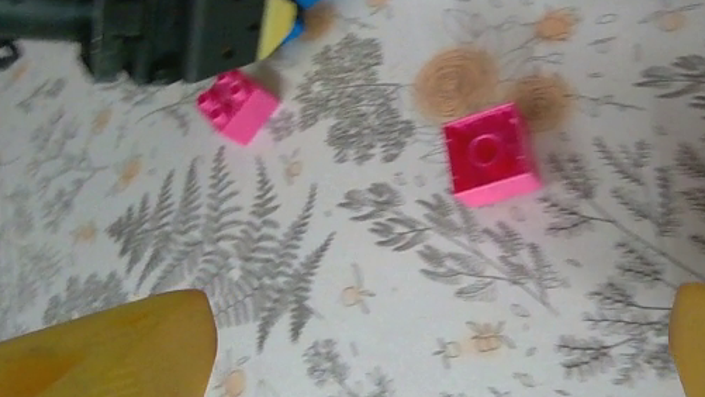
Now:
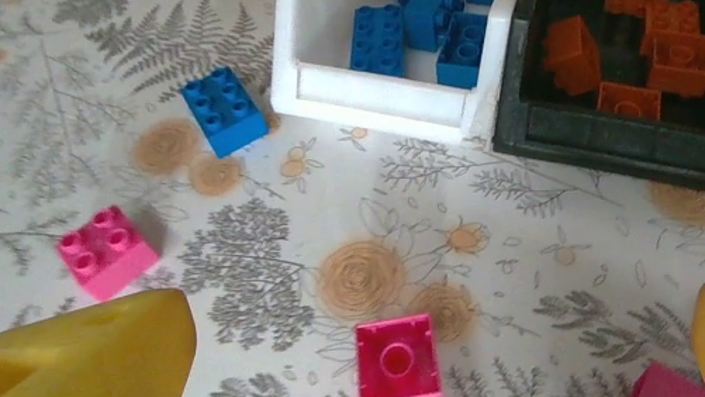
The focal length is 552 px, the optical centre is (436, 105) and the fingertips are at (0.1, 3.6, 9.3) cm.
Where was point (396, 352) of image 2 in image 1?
[484, 143]
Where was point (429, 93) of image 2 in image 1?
out of view
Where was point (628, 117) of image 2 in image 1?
out of view
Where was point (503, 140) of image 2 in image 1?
out of view
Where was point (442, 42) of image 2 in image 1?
out of view
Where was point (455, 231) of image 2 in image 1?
[543, 21]
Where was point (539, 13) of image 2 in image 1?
out of view
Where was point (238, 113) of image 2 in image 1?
out of view
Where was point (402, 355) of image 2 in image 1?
[490, 145]
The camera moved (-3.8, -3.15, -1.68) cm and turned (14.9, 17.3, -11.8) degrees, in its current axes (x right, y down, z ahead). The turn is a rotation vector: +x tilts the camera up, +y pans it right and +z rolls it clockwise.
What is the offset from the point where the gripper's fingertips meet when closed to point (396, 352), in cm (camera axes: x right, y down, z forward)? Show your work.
Same point in image 1: (484, 143)
Lens distortion: small
Corrected for the turn = (484, 143) rotated by (-14.9, -17.3, 11.8) degrees = (288, 288)
Disparity in x = 288 - 396 = -108 px
Pixels from centre = 288 - 436 = -148 px
Depth = (focal length * move right - pixels from centre * move ahead) / disparity = (552 * (-3.8) - (-148) * (-1.68)) / (-108) = (-2097.6 - 248.64) / (-108) = -2346.24 / (-108) = 21.7 cm
Right of the camera = (x - centre x) * depth / focal length = (396 - 436) * 21.7 / 552 = -1.6 cm
Down from the camera = (y - centre y) * depth / focal length = (352 - 105) * 21.7 / 552 = 9.7 cm
From the fingertips = (right, down, depth) - fingertips = (-1.6, 9.7, 21.7) - (0.1, 3.6, 9.3) = (-1.7, 6.1, 12.4) cm
If I closed now, would that point be between the fingertips? no
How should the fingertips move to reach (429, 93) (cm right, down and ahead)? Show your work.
Same point in image 1: out of view, so can't triangulate
Estimated depth ~ 27.6 cm
Right of the camera = (x - centre x) * depth / focal length = (429 - 436) * 27.6 / 552 = -0.4 cm
Down from the camera = (y - centre y) * depth / focal length = (93 - 105) * 27.6 / 552 = -0.6 cm
From the fingertips = (right, down, depth) - fingertips = (-0.4, -0.6, 27.6) - (0.1, 3.6, 9.3) = (-0.5, -4.2, 18.3) cm
If I closed now, would that point be between the fingertips? no
